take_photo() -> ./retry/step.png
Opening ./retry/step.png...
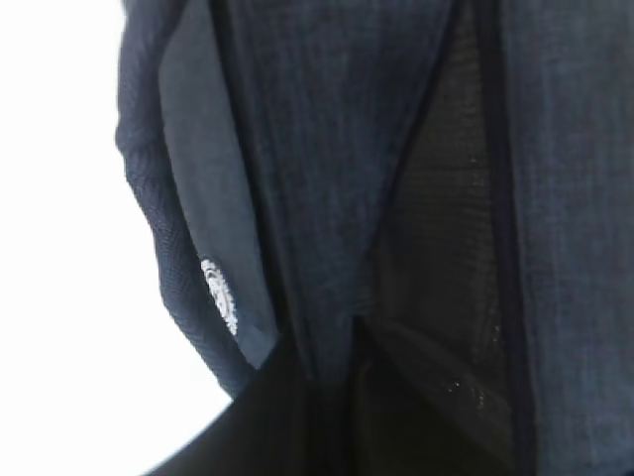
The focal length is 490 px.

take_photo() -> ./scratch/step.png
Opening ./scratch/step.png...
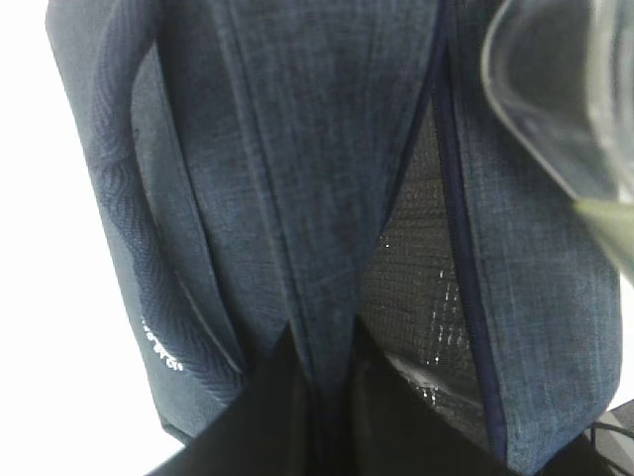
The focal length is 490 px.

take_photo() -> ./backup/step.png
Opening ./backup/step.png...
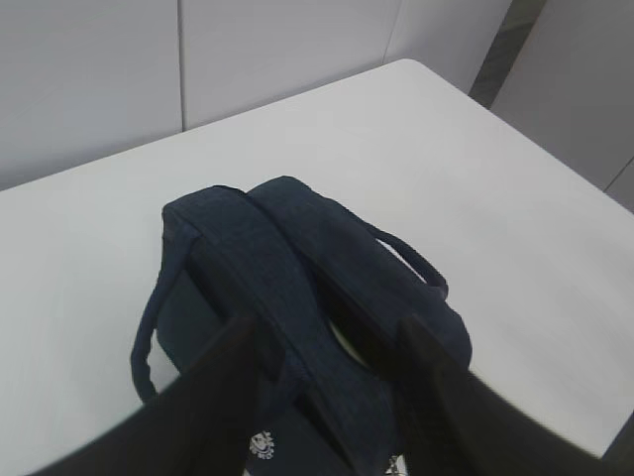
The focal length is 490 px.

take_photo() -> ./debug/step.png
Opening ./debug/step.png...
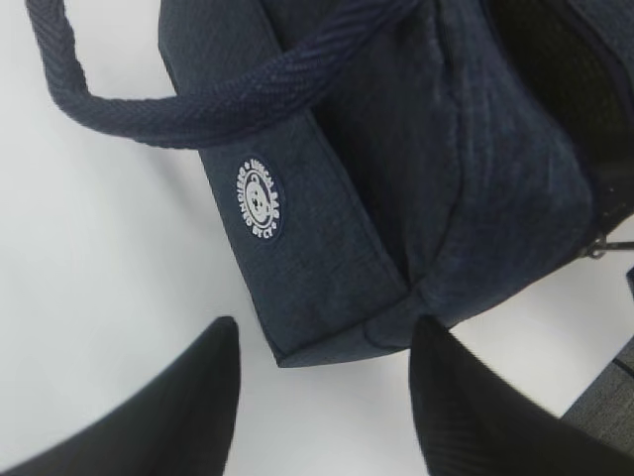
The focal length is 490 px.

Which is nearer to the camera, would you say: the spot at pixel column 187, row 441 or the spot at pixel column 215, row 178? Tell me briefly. the spot at pixel column 187, row 441
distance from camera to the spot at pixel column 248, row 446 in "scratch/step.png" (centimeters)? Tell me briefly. Depth: 6.7 cm.
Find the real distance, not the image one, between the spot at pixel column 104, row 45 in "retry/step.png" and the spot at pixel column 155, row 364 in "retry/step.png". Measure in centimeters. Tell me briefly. My estimate is 17.4 cm.
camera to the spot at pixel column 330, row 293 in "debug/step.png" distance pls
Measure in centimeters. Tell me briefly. Around 18.0 cm.
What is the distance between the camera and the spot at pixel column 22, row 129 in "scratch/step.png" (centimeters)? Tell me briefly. 24.2 cm or so.
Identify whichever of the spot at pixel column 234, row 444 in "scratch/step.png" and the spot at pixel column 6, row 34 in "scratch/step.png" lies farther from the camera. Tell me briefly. The spot at pixel column 6, row 34 in "scratch/step.png", it's more distant.
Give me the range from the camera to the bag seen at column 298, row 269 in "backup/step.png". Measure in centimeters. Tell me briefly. Around 31.4 cm.
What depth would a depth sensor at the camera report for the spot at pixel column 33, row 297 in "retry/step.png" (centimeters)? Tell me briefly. Maybe 27.5 cm.
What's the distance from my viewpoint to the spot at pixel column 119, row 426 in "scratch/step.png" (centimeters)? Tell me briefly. The camera is 26.1 cm from the spot at pixel column 119, row 426 in "scratch/step.png".
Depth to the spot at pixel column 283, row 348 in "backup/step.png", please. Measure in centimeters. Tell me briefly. 27.1 cm or so.
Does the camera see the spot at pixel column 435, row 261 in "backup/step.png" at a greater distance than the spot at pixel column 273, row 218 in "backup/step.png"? yes
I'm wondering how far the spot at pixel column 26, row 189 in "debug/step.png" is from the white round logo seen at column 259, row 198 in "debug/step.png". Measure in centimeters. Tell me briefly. Estimated: 15.1 cm.
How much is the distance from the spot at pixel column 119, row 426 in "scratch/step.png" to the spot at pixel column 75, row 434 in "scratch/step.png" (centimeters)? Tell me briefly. approx 2.3 cm
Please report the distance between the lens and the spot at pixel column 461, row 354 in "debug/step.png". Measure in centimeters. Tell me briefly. Looks like 9.6 cm.
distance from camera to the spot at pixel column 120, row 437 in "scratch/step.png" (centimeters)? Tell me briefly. 26.2 cm or so.
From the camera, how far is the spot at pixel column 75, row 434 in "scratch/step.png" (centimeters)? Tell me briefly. 25.9 cm or so.
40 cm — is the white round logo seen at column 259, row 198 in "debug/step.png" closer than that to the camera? yes
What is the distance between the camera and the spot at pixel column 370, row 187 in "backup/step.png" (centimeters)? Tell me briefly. The spot at pixel column 370, row 187 in "backup/step.png" sits about 63.4 cm away.
